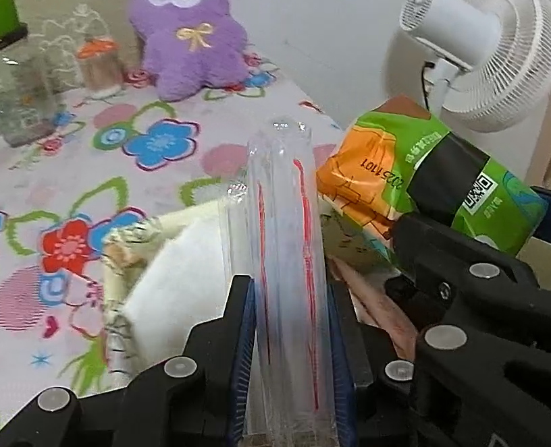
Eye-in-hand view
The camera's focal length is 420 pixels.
What's the distance between point [211, 129] and point [504, 336]? Measure in cm.
=> Measured in 3D, the distance from point [211, 129] to point [504, 336] is 39.6 cm.
What's the distance between point [198, 278] and point [327, 130]? Measure in cm.
=> Measured in 3D, the distance from point [198, 278] to point [327, 130] is 29.2 cm.
What's the distance between point [127, 32] and point [281, 272]? Measure in cm.
=> Measured in 3D, the distance from point [127, 32] to point [281, 272] is 56.1 cm.
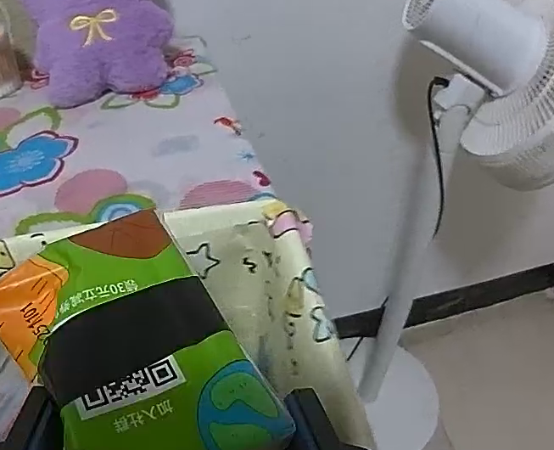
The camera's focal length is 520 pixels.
What's the distance between point [545, 410] and point [517, 34]? Measure in cm.
=> Measured in 3D, the distance from point [545, 410] to point [517, 34] is 83.6 cm.
What's the distance between point [117, 40] and point [119, 438]? Measure in cm.
=> Measured in 3D, the distance from point [117, 40] to point [119, 438] is 43.1 cm.
What's the distance between point [435, 44] and point [209, 368]? Measure in cm.
=> Measured in 3D, the distance from point [435, 44] to point [209, 368] is 53.6 cm.
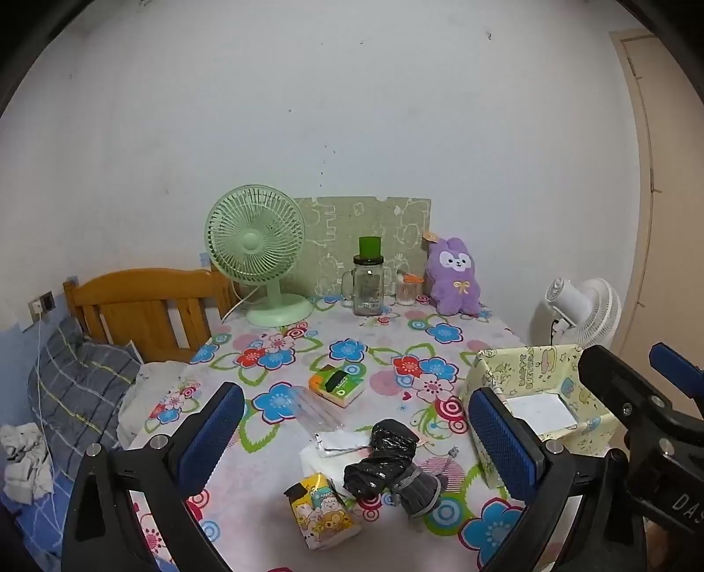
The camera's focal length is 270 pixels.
What's the distance between point [532, 135] and point [181, 268]? Measure in cm.
=> Measured in 3D, the distance from point [532, 135] to point [181, 268] is 120.8 cm.
What's the distance between point [261, 199] and point [416, 159]? Measure in cm.
=> Measured in 3D, the distance from point [261, 199] to point [416, 159] is 43.6 cm.
What's the distance between point [283, 484] and point [303, 175]? Measure in cm.
=> Measured in 3D, the distance from point [283, 484] to point [303, 175] is 68.8 cm.
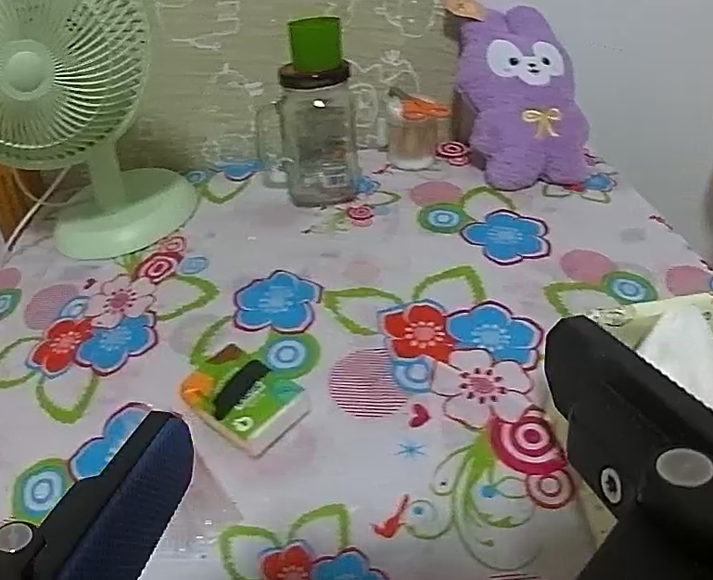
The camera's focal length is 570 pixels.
What's the distance between point [581, 321] and point [63, 393]? Measure in cm.
=> Measured in 3D, the distance from point [581, 321] to point [63, 393] is 40.6 cm.
What's the distance between point [146, 401] and point [699, 131]? Measure in cm.
=> Measured in 3D, the distance from point [146, 401] to point [699, 131] is 82.7 cm.
What's the distance between point [337, 475] and point [148, 141]? Measure in cm.
=> Measured in 3D, the distance from point [337, 475] to point [148, 141] is 51.2 cm.
